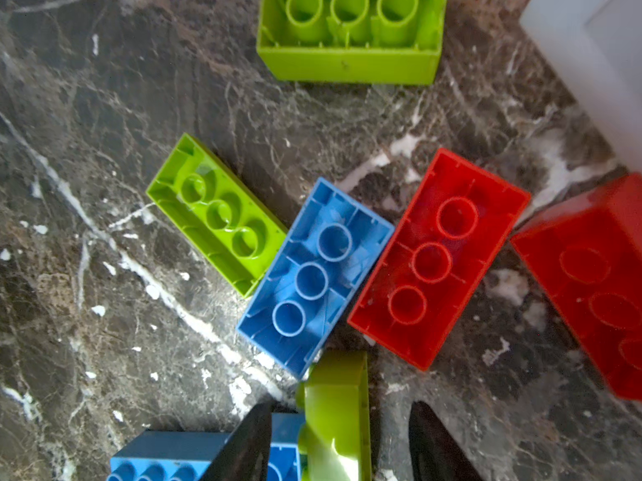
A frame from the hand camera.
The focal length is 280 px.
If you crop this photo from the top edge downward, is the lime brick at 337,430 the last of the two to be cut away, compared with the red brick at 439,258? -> yes
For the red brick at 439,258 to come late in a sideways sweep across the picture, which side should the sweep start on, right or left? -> left
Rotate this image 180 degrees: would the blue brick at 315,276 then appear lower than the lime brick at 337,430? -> yes
